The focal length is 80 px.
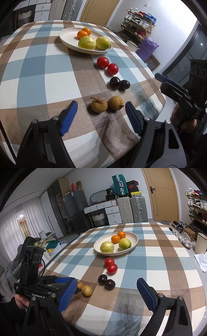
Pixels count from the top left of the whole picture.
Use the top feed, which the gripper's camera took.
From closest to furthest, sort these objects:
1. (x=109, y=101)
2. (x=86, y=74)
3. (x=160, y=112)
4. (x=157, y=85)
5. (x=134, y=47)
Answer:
(x=109, y=101) → (x=86, y=74) → (x=160, y=112) → (x=157, y=85) → (x=134, y=47)

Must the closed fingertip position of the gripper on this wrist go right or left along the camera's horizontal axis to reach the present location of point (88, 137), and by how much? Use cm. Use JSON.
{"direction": "left", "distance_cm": 2.0}

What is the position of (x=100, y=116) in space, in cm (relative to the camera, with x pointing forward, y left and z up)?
(13.2, 0.1, -6.3)

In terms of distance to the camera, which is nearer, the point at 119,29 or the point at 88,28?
the point at 88,28

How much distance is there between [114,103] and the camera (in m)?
0.133

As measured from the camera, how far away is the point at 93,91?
159mm

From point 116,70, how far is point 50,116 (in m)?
0.176

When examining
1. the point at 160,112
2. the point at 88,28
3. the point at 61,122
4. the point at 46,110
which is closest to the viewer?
the point at 61,122

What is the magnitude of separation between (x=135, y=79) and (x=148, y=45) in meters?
1.252

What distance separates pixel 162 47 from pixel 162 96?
1.390 m

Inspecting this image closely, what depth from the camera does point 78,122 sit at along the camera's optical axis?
0.110 m

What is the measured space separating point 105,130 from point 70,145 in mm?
64

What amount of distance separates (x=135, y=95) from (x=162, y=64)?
1492 millimetres

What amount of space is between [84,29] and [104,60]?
185 mm

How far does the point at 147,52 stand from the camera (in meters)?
1.181

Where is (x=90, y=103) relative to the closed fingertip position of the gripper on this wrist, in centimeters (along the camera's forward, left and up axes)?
(0.8, 2.0, -0.7)

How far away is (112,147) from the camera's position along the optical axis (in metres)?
0.100

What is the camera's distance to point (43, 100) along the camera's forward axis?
0.105 metres

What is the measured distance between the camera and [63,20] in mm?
380

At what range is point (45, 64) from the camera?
0.147 metres

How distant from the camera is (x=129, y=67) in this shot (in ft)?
0.924

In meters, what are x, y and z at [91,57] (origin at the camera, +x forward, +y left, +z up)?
(0.225, 0.028, 0.070)

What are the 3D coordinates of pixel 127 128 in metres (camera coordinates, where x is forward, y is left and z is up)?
(0.134, -0.053, -0.096)

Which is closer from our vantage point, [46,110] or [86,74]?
[46,110]

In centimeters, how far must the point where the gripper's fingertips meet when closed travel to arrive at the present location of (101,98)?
2.5

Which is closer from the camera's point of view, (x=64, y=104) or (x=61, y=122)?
(x=61, y=122)

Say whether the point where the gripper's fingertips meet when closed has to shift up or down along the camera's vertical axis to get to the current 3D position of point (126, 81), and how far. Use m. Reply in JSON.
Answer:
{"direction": "up", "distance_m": 0.033}
